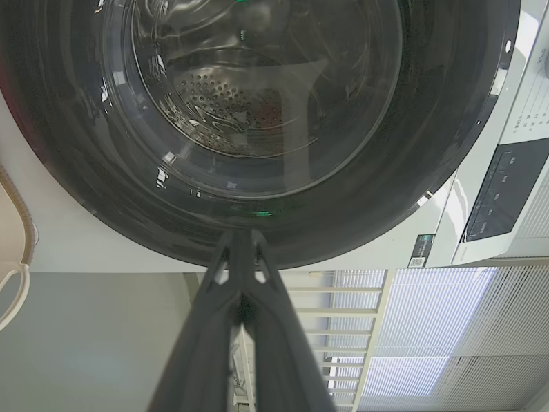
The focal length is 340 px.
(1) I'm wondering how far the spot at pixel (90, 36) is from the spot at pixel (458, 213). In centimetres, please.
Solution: 47.9
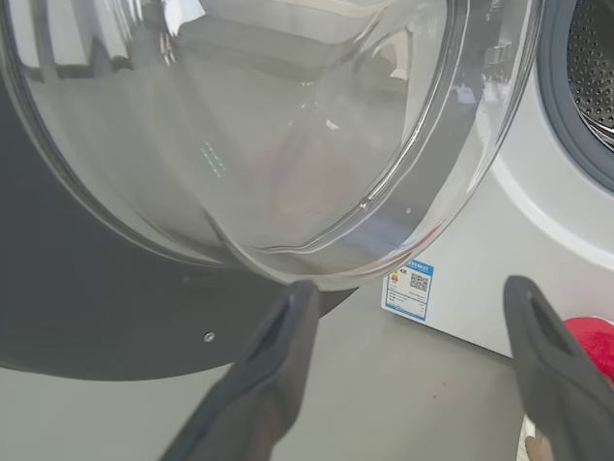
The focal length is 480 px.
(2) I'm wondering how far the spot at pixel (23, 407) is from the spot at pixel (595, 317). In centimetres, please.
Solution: 69.0
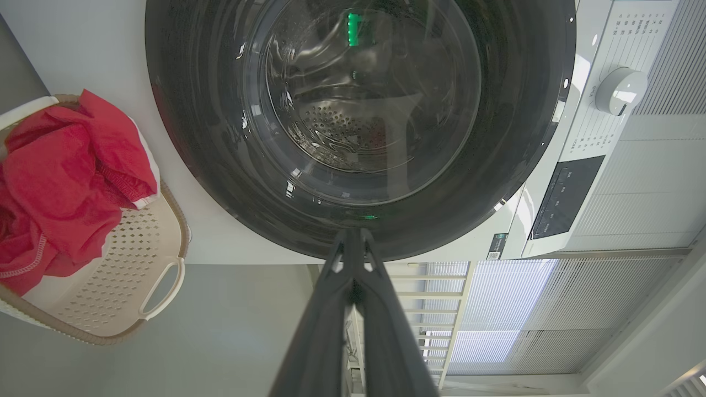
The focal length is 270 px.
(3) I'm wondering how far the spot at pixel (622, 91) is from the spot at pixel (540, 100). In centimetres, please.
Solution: 12.9
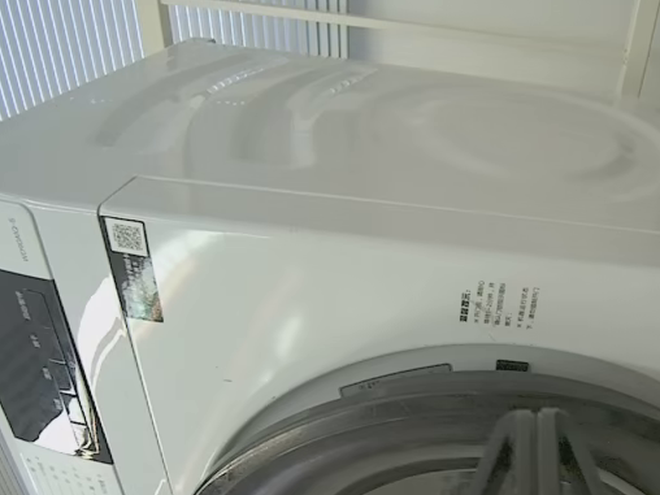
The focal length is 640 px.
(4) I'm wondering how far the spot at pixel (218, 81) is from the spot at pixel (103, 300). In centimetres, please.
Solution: 27.3
